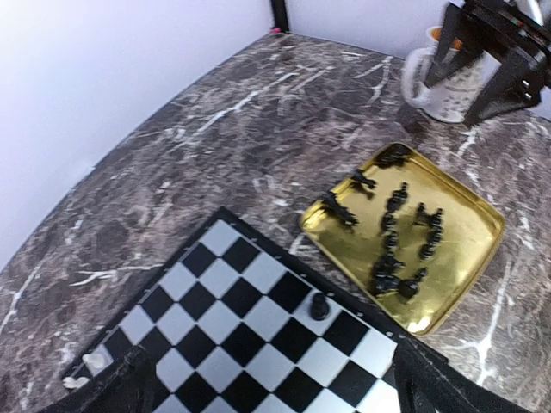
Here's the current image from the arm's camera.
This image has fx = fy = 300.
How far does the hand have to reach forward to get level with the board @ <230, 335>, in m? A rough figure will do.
0.12 metres
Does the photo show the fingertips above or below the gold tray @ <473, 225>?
below
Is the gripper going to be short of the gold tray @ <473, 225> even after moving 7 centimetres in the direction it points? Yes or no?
yes
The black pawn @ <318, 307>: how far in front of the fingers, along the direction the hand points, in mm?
125 millimetres
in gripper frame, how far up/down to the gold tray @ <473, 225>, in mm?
41 millimetres down
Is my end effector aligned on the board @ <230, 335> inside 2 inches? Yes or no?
no
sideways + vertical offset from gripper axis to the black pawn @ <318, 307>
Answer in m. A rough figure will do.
0.04 metres to the right and 0.09 metres down
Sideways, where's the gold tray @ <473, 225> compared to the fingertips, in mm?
222 millimetres to the right
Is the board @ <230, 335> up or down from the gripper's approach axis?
down
